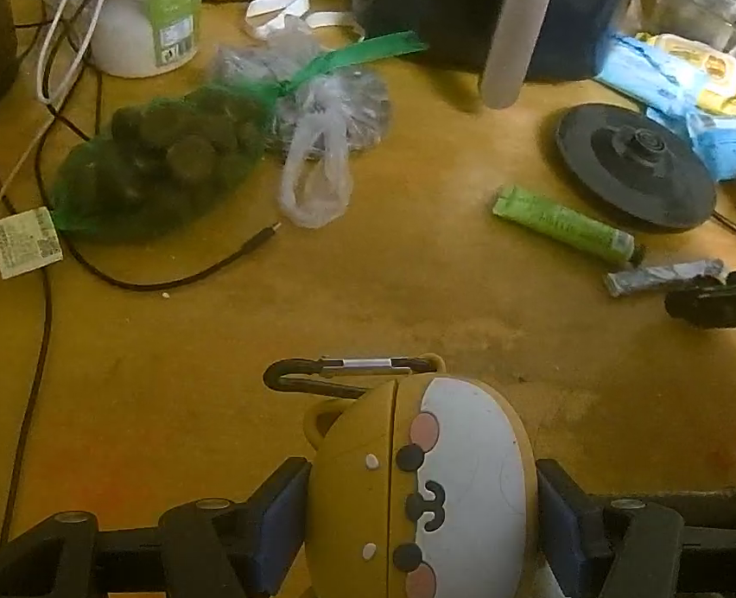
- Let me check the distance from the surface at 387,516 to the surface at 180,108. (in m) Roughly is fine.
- Estimated: 0.35 m.
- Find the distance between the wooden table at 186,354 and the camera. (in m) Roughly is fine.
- Looks like 0.35 m.
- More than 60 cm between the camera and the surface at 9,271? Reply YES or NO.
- NO
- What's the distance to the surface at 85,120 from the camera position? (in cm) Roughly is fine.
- Maybe 45 cm.
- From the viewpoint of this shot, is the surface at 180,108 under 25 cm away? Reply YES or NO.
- NO
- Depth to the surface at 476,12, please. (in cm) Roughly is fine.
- Its depth is about 49 cm.
